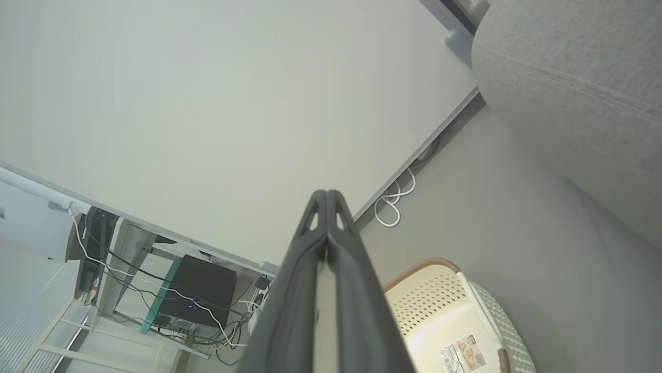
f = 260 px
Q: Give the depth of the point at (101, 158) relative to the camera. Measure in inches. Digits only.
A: 27
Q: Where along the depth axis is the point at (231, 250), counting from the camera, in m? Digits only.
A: 0.93
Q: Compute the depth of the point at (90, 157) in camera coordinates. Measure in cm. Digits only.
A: 68
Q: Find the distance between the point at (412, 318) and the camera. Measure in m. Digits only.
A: 0.55
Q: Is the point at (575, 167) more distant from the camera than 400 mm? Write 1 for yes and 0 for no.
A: 0
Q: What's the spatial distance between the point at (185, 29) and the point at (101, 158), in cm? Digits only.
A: 45
